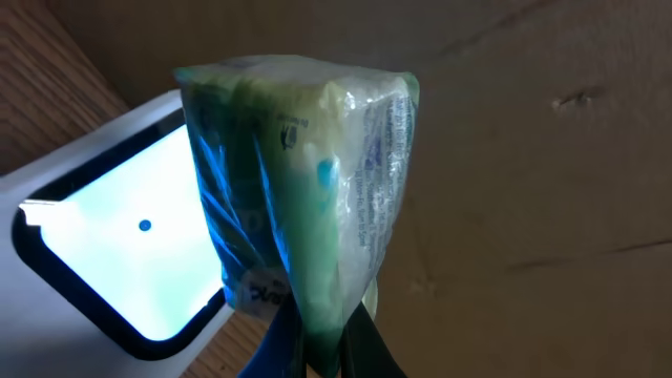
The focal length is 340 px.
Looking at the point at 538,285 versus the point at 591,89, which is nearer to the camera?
the point at 591,89

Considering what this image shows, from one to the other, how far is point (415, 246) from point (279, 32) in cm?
15.0

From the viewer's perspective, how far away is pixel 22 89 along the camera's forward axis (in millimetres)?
164

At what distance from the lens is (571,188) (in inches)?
6.92

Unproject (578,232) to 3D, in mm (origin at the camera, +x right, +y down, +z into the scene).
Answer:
(137, 25, 188)

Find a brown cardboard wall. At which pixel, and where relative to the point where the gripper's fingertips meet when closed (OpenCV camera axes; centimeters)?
(546, 158), offset (10.8, -5.0, 7.6)

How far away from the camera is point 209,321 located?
0.432ft

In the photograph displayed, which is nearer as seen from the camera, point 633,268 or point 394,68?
point 394,68

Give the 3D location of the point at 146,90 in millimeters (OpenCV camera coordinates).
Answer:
(-115, -60, 209)

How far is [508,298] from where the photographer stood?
0.226 m

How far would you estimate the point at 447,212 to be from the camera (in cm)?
20.2

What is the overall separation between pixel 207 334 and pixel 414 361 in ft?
0.718

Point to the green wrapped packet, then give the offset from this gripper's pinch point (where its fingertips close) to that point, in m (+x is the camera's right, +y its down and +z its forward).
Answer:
[305,180], offset (-0.005, -0.036, -0.031)

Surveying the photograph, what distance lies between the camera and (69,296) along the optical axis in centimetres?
10.2

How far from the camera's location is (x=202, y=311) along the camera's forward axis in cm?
13.0

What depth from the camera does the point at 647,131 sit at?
0.502 feet

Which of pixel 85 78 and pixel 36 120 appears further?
pixel 85 78

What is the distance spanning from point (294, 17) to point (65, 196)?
124 mm

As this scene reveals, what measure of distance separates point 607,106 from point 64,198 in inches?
8.46
